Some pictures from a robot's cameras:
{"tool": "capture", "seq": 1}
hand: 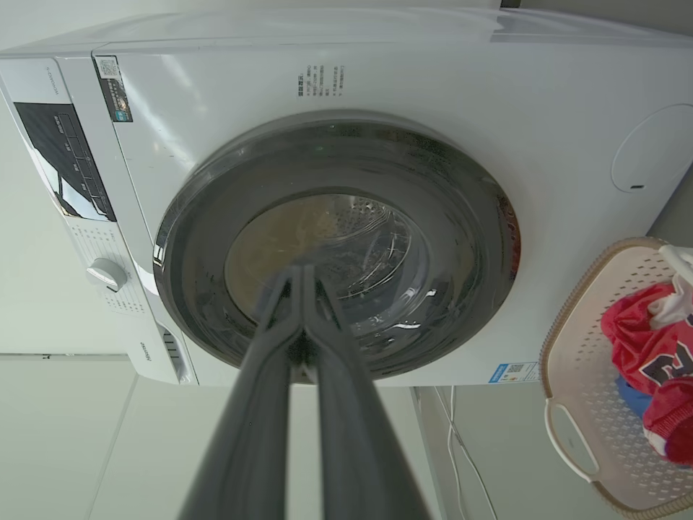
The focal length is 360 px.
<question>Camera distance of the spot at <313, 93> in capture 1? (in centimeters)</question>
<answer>36.3</answer>
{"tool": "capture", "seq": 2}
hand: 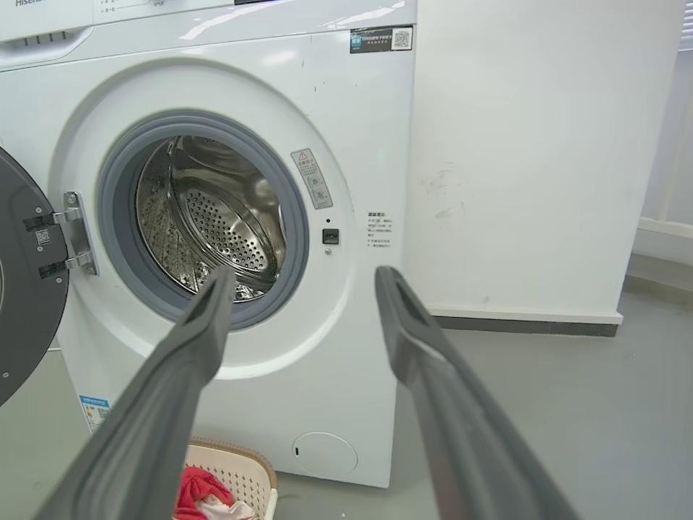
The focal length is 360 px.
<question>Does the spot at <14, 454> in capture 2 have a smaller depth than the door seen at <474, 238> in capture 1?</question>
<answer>No</answer>
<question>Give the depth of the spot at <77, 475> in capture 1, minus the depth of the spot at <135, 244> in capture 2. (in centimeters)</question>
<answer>46.5</answer>
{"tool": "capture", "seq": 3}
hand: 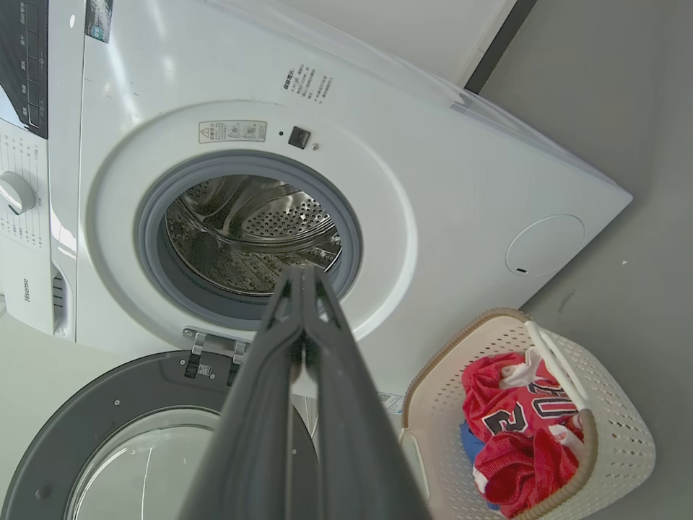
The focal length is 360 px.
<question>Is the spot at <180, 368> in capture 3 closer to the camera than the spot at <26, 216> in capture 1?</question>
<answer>Yes</answer>
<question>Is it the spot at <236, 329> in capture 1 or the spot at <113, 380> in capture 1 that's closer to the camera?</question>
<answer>spot at <236, 329> in capture 1</answer>
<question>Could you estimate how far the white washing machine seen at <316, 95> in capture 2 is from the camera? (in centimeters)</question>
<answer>41.2</answer>
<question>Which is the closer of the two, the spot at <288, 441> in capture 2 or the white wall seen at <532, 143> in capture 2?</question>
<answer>spot at <288, 441> in capture 2</answer>
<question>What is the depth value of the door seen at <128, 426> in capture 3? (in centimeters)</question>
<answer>50.8</answer>
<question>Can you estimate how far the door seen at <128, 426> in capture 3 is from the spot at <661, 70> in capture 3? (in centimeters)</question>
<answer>97.4</answer>
